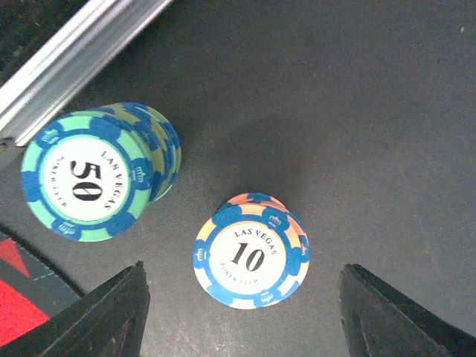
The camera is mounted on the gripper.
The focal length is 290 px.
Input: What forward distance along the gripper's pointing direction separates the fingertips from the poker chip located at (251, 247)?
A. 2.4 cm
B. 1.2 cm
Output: B
